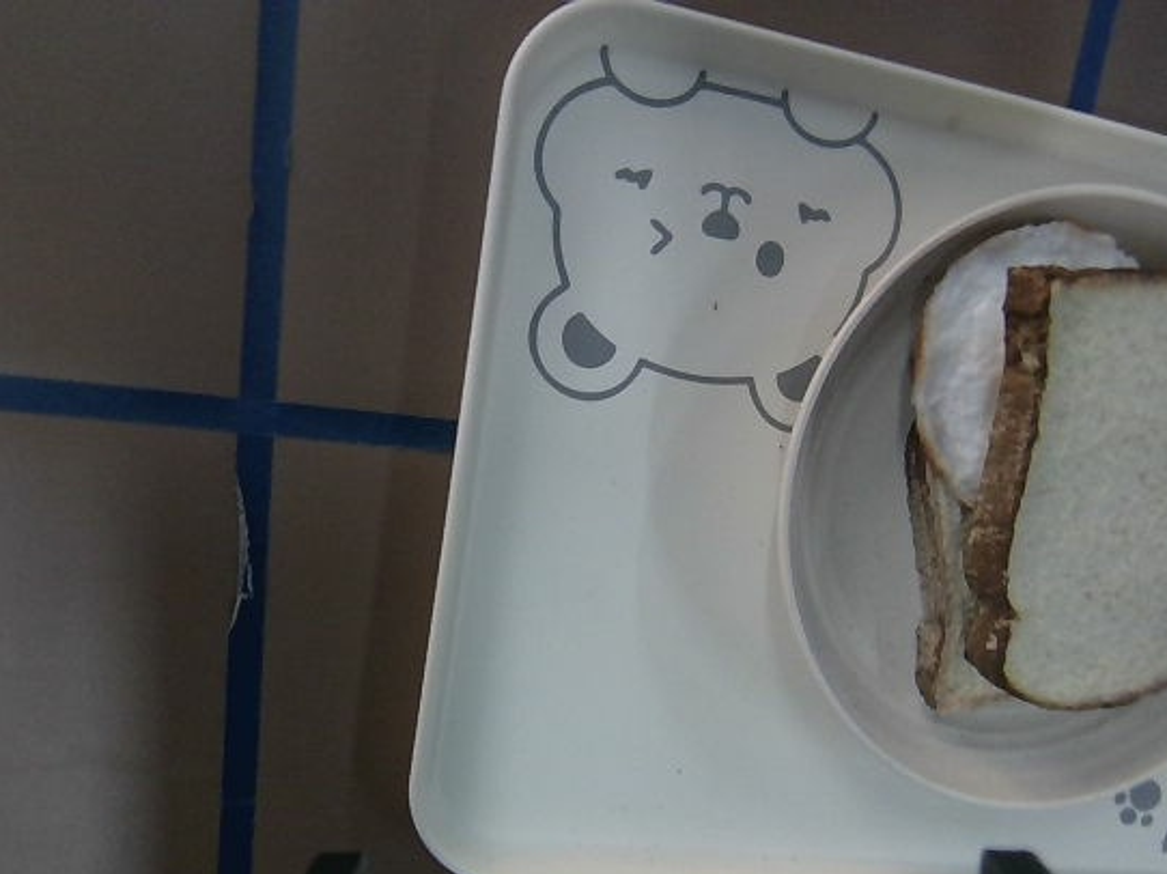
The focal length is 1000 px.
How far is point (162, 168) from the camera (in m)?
0.28
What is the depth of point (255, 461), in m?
0.30
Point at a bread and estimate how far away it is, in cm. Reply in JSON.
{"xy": [1109, 532], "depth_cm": 29.7}
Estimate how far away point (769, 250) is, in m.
0.31
